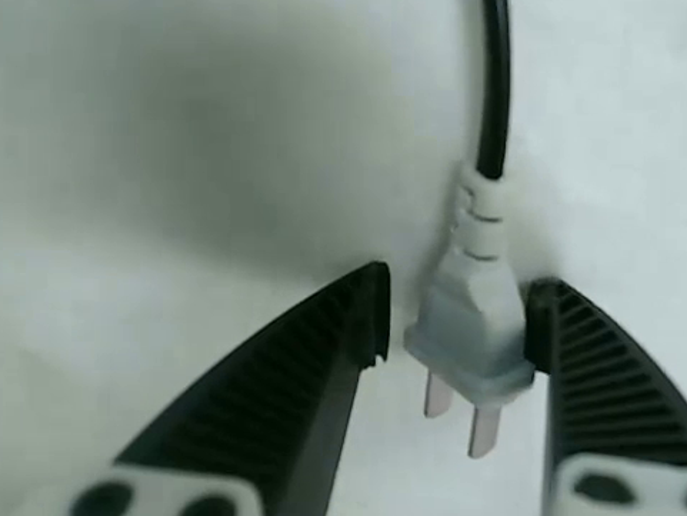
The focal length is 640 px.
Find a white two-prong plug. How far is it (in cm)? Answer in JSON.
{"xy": [466, 336], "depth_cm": 12.4}
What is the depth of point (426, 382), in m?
0.155
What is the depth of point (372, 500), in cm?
18.3
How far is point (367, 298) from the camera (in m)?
0.121
